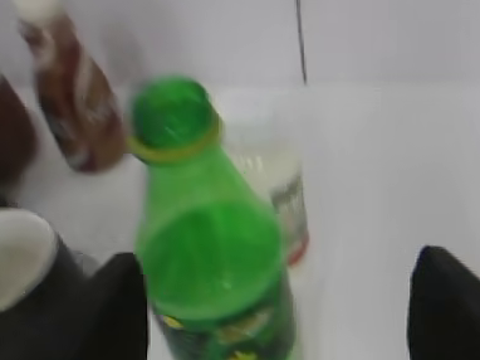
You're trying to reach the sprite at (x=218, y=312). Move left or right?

left

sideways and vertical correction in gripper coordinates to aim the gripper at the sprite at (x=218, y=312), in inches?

0.7 left; 1.6 down

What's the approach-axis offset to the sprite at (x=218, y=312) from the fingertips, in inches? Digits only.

1.9

